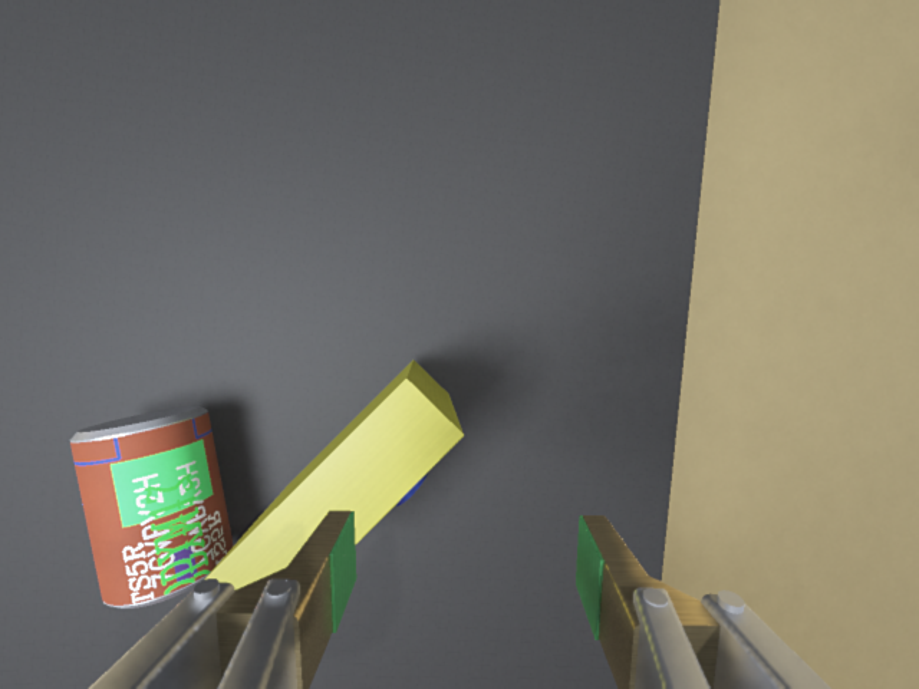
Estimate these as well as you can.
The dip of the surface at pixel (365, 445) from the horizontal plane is 0 deg.
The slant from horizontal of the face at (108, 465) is 0 deg.
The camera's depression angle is 85 deg.
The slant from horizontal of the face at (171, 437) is 52 deg.
